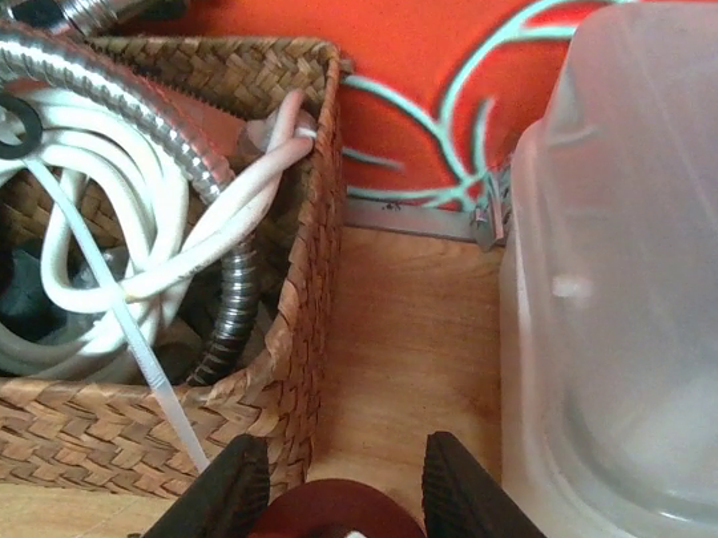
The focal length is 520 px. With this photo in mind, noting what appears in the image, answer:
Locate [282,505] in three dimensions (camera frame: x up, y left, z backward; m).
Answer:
(-0.036, 0.012, -0.078)

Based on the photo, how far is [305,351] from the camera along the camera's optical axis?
163 mm

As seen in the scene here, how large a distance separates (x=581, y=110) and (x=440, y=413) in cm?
12.7

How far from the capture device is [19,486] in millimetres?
195

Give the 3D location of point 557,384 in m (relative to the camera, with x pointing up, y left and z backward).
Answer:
(-0.031, -0.053, -0.138)

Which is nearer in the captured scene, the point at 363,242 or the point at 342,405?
the point at 342,405

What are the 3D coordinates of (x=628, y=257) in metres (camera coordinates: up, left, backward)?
(0.003, -0.059, -0.114)

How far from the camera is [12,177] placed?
194mm

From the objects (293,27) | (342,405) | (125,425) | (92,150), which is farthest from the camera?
(293,27)

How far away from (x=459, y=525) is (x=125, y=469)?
129mm

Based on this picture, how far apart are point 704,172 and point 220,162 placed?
0.404 ft

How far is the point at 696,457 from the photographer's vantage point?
4.11 inches

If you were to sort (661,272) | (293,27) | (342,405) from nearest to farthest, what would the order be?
(661,272) → (342,405) → (293,27)

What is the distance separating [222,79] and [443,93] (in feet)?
0.366

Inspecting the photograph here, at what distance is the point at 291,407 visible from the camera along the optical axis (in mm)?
155

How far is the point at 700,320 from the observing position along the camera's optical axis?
0.091 m

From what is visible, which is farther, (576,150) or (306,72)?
(306,72)

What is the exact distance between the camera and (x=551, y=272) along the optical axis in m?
0.155

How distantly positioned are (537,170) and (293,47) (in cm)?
13.2

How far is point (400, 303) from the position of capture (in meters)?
0.249

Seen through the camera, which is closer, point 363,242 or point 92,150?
point 92,150

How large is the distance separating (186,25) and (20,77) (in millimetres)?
132

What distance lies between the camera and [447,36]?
23.9 centimetres
